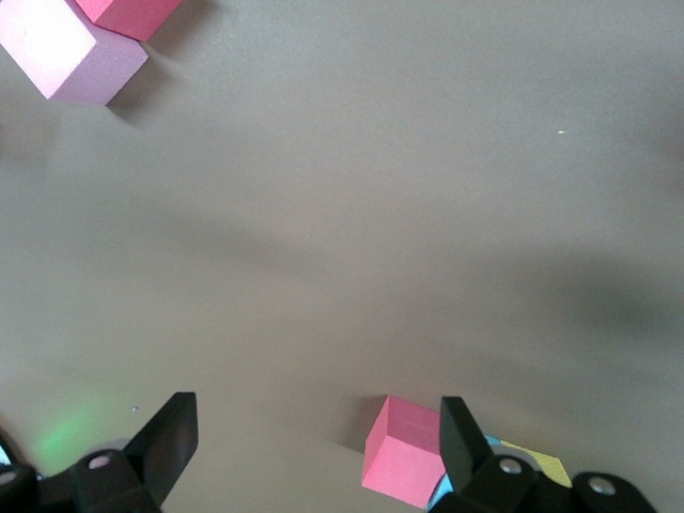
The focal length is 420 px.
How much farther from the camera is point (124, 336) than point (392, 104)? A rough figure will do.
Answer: 95 mm
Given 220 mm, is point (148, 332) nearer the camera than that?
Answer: no
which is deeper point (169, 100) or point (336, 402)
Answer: point (336, 402)
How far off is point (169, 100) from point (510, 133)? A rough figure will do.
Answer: 279 mm
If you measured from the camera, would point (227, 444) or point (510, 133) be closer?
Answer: point (510, 133)
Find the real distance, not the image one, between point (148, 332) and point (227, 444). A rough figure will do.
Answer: 146 mm
